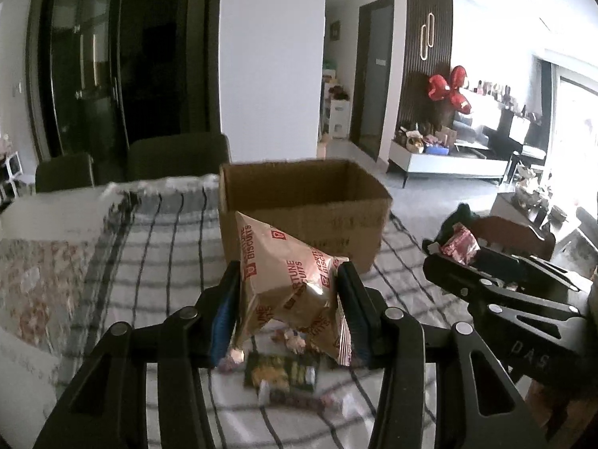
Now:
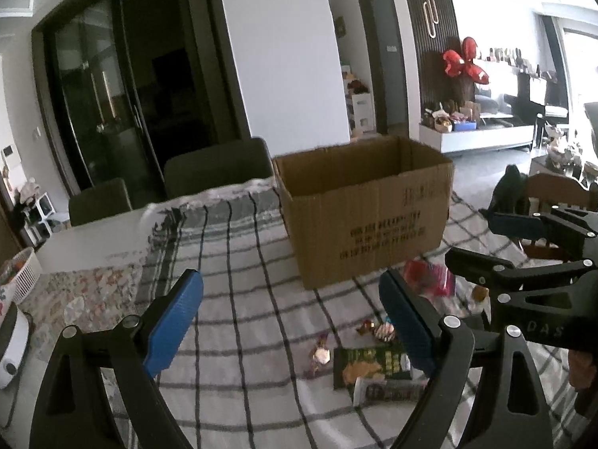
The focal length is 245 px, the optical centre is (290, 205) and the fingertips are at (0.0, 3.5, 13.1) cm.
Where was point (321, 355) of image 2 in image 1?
[235, 355]
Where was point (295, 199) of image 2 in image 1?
[227, 213]
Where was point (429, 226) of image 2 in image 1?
[358, 253]
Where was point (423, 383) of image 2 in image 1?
[324, 398]
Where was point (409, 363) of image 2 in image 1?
[314, 376]
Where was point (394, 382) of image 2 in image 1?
[296, 391]
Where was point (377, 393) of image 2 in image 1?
[279, 398]
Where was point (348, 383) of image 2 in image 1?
[256, 383]
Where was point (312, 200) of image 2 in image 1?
[239, 216]
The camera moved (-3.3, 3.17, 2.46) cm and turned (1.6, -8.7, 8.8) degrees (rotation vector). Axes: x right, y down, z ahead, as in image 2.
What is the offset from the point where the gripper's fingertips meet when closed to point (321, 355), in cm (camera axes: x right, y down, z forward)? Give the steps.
Same point in image 1: (235, 355)
Lens distortion: too large to triangulate
Depth by eye ≈ 22.8 cm
Right of the camera ≈ 3.3 cm
Down from the camera ≈ 16.1 cm
From the fingertips = (right, down, depth) - fingertips = (3.3, 16.1, 22.8) - (0.0, 3.5, 13.1) = (3.3, 12.6, 9.7) cm
Between the fingers? no
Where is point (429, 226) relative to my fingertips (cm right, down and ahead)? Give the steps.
Same point in image 1: (358, 253)
Lens distortion: large, but it mostly cancels out here
Corrected for the turn = (358, 253) rotated by (-1.6, 8.7, -8.8) degrees = (408, 248)
Shift in y = 248 - 226 = 22 px
Pixels from centre = 248 - 205 = 43 px
Depth = (focal length × move down - pixels from centre × move ahead) / shift = (245 × 3.17 - 43 × 2.46) / 22 = (776.65 - 105.78) / 22 = 670.87 / 22 = 30.5 cm
Right of the camera ≈ 19.5 cm
Down from the camera ≈ 3.0 cm
From the fingertips = (right, down, depth) - fingertips = (19.5, 3.0, 30.5) - (0.0, 3.5, 13.1) = (19.5, -0.5, 17.4) cm
Between the fingers? no
